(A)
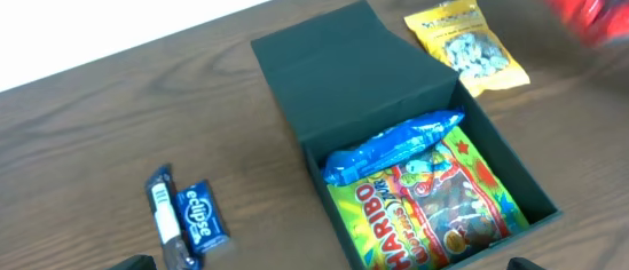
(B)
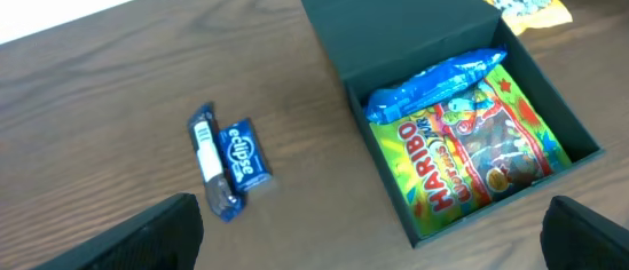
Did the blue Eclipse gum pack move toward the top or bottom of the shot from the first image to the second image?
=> Top.
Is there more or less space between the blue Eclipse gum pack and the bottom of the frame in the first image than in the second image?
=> Less.
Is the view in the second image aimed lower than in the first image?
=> Yes.
